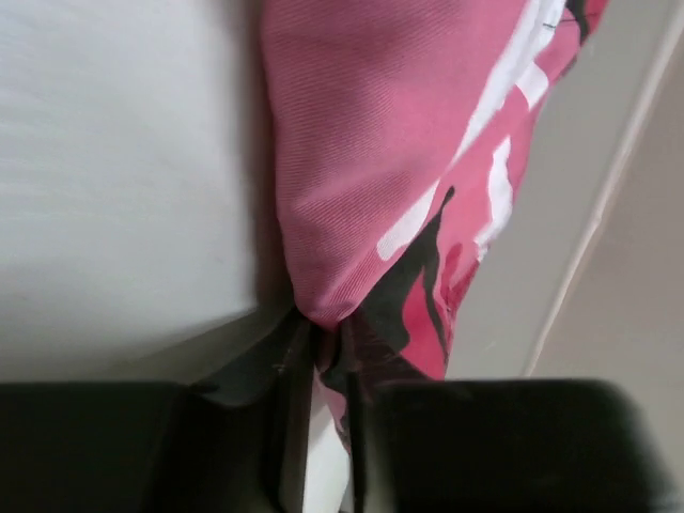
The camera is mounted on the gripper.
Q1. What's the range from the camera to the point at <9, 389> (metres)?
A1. Approximately 0.034 m

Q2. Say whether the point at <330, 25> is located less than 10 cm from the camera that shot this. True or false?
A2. True

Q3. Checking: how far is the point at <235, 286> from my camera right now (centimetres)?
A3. Approximately 10.7 cm

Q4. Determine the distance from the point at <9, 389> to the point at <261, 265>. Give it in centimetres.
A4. Approximately 8.1 cm

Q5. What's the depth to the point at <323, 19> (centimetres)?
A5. Approximately 7.9 cm

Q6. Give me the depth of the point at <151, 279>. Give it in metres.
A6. Approximately 0.079 m

